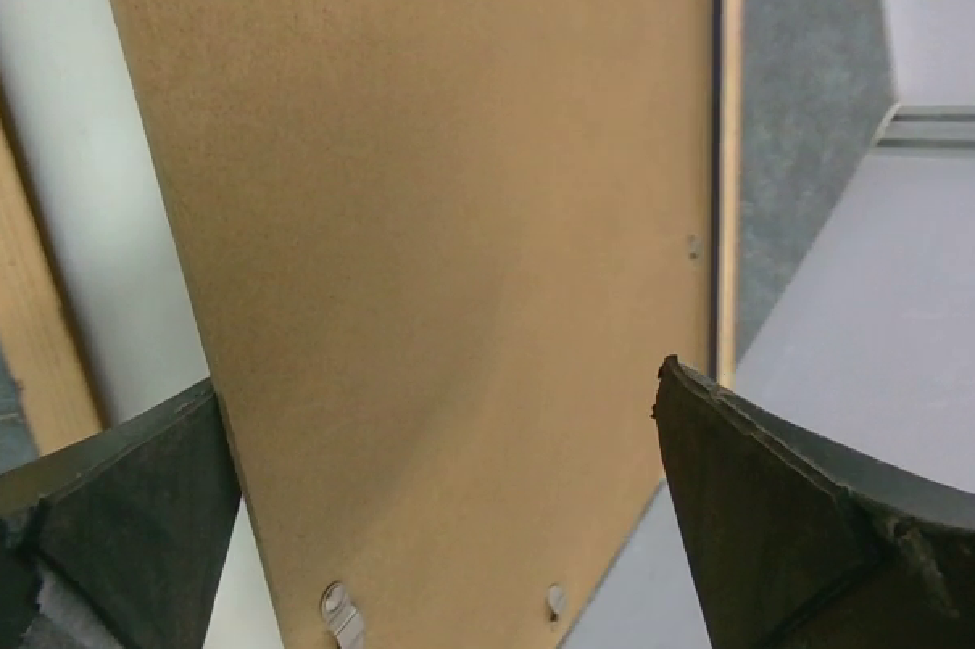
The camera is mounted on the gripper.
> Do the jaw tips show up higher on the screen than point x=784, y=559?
Yes
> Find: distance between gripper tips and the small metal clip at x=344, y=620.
About 2.7 in
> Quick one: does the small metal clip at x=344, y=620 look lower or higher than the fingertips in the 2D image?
Lower
